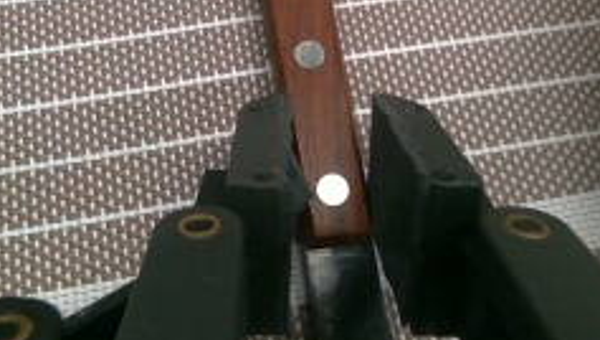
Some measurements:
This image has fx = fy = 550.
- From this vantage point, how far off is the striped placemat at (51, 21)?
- The camera is 118 mm from the striped placemat at (51, 21).
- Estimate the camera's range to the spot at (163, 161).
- Its depth is about 112 mm.
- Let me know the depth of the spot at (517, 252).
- Roughly 66 mm.
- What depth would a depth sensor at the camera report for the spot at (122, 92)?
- Somewhere near 115 mm.
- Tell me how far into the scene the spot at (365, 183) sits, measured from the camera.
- 98 mm from the camera.
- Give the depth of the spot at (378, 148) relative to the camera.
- 92 mm or so.
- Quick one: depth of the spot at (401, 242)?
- That's 82 mm.
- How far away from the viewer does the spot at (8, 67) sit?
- 115 mm from the camera.
